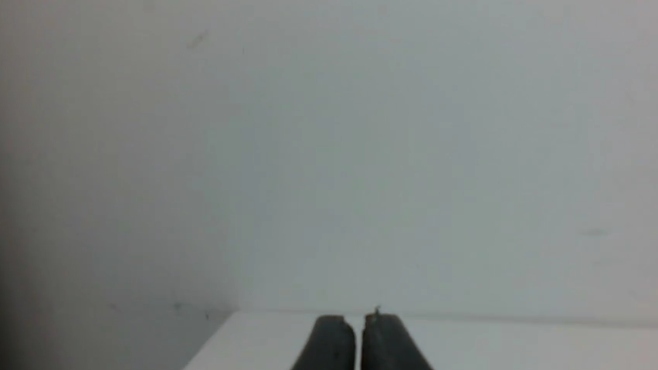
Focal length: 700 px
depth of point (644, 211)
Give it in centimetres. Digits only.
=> 54.4
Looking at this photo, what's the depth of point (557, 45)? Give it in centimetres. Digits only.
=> 51.7
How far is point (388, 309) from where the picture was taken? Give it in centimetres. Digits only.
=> 63.2
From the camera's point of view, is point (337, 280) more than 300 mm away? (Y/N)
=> Y
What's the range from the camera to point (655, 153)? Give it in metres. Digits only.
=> 0.526
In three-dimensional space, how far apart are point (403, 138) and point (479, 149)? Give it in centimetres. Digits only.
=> 6.2
